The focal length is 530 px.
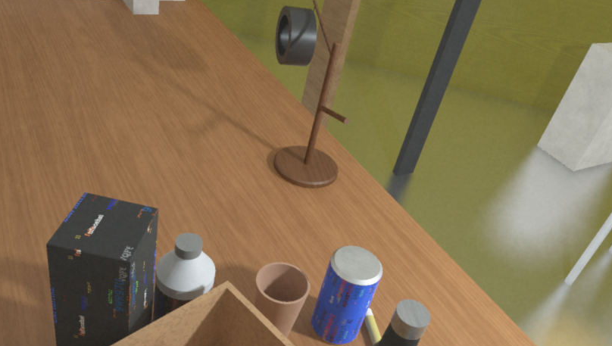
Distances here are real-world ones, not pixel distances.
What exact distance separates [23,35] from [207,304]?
958 millimetres

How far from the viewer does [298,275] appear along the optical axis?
26.05 inches

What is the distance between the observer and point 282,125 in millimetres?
1124

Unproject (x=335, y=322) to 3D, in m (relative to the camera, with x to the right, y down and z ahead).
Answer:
(0.038, 0.189, 0.666)

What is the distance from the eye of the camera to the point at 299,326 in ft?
2.312

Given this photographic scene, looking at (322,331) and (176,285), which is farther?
(322,331)

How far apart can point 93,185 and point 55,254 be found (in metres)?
0.403

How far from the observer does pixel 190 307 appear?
1.792 ft

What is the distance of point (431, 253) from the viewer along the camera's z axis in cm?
88.4

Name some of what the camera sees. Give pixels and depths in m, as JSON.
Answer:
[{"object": "cup", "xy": [283, 289], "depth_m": 0.681}, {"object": "box", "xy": [101, 273], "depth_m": 0.473}, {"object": "can", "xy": [345, 294], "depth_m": 0.636}]

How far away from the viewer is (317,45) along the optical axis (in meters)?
2.223

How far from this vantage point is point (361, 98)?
2.940m

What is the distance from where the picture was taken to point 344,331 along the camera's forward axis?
0.674m

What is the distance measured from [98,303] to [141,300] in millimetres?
51

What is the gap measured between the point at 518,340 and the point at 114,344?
22.15 inches

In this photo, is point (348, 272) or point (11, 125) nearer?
point (348, 272)

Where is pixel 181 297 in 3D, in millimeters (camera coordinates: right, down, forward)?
(-139, 140, 593)
